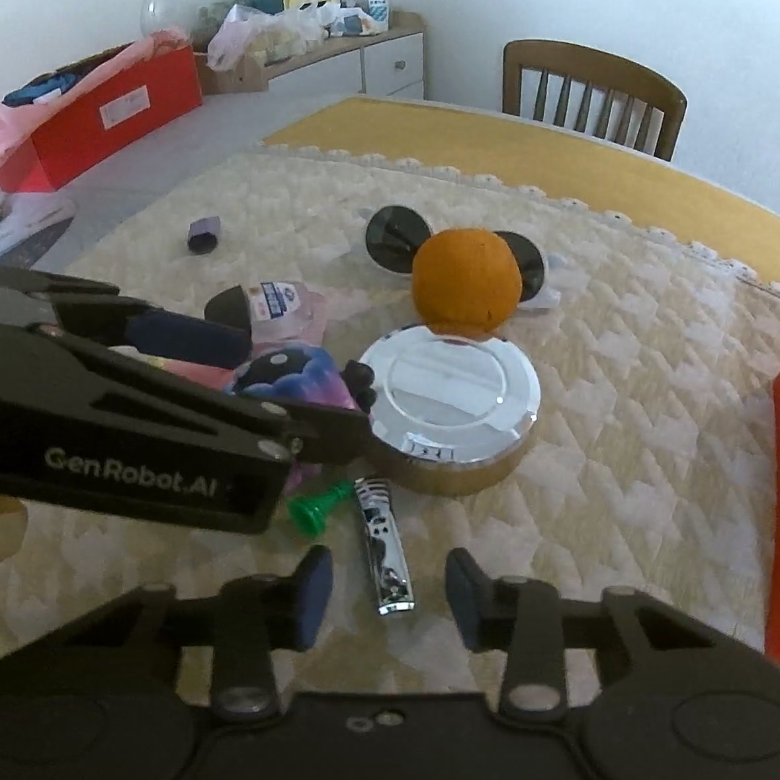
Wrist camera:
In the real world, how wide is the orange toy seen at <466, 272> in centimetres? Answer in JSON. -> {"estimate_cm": 5.1}
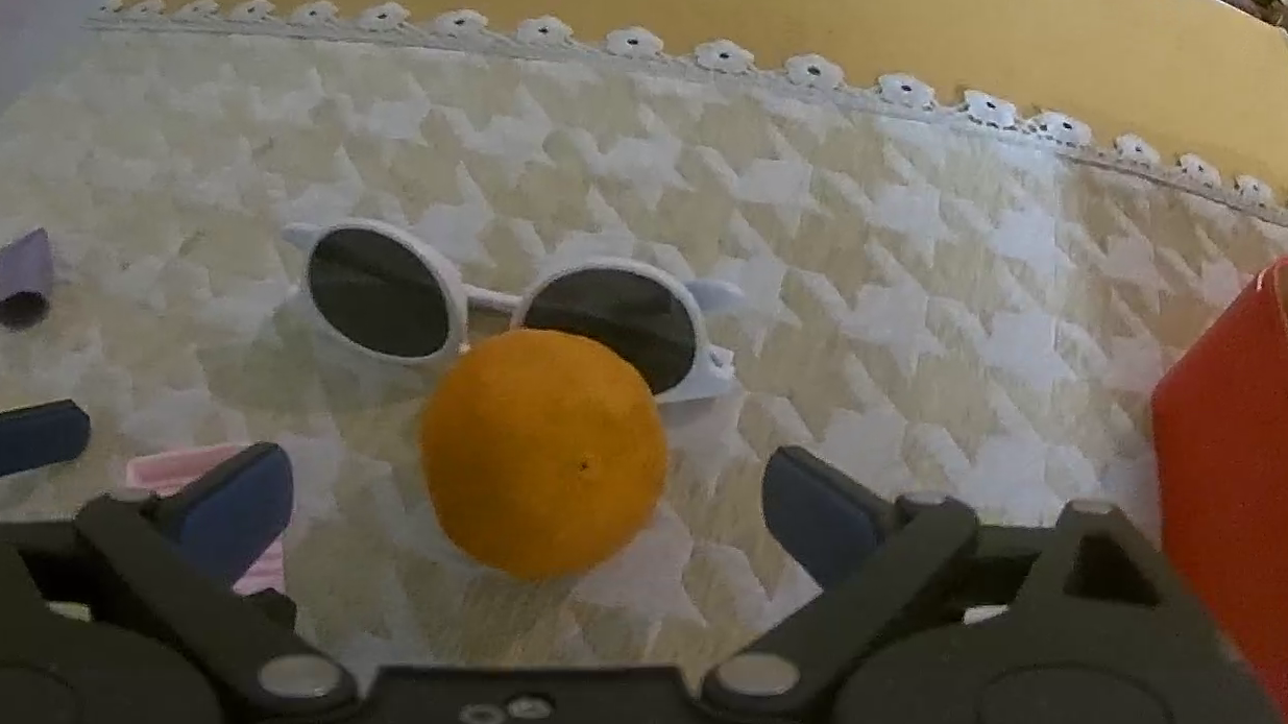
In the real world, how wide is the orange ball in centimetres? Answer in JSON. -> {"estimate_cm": 4.5}
